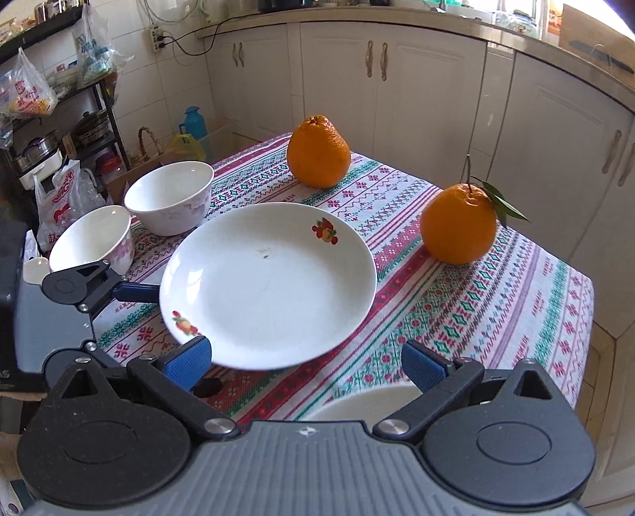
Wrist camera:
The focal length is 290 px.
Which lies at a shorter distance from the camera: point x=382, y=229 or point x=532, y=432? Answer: Point x=532, y=432, I think.
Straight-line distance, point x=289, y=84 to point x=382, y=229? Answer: The distance is about 117.0 cm.
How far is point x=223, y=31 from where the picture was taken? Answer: Roughly 113.7 cm from the viewpoint.
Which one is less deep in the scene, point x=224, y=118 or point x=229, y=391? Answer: The nearer one is point x=229, y=391.
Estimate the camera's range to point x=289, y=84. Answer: Roughly 115.0 cm from the viewpoint.
